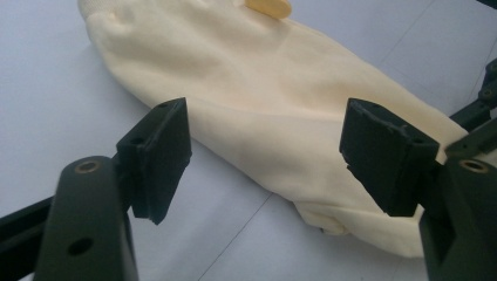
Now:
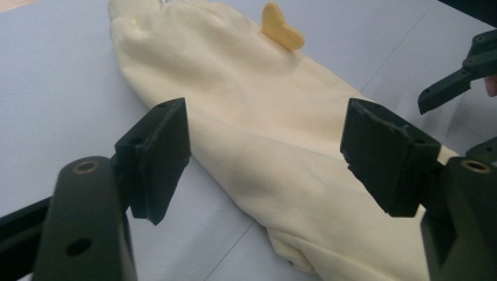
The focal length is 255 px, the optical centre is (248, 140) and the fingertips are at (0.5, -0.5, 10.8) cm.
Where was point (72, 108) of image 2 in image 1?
[62, 108]
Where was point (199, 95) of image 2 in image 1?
[197, 83]
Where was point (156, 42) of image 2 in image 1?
[142, 34]
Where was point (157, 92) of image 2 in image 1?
[153, 88]
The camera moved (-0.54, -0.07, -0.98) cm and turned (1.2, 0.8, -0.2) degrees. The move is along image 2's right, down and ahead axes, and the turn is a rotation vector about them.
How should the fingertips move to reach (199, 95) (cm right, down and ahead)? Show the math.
In image 1: (197, 83)
Lens distortion: small
With the camera's turn undone = (197, 83) rotated by (-1.2, -0.8, 0.2) degrees = (194, 88)
Parallax in y = 88 - 95 = -7 px, too small to triangulate
Estimated depth ≈ 19.5 cm
Right of the camera = (x - centre x) × depth / focal length = (199 - 248) × 19.5 / 255 = -3.7 cm
Down from the camera = (y - centre y) × depth / focal length = (95 - 140) × 19.5 / 255 = -3.4 cm
From the fingertips = (right, down, depth) - fingertips = (-3.7, -3.4, 19.5) - (0.5, -0.5, 10.8) = (-4.2, -2.9, 8.7) cm
Between the fingers? no
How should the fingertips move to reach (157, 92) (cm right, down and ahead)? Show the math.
In image 1: (153, 88)
Lens distortion: small
With the camera's turn undone = (153, 88) rotated by (-1.2, -0.8, 0.2) degrees = (149, 93)
Parallax in x = 149 - 157 = -8 px, too small to triangulate
Estimated depth ≈ 18.7 cm
Right of the camera = (x - centre x) × depth / focal length = (157 - 248) × 18.7 / 255 = -6.7 cm
Down from the camera = (y - centre y) × depth / focal length = (92 - 140) × 18.7 / 255 = -3.5 cm
From the fingertips = (right, down, depth) - fingertips = (-6.7, -3.5, 18.7) - (0.5, -0.5, 10.8) = (-7.2, -3.0, 7.9) cm
Between the fingers? no
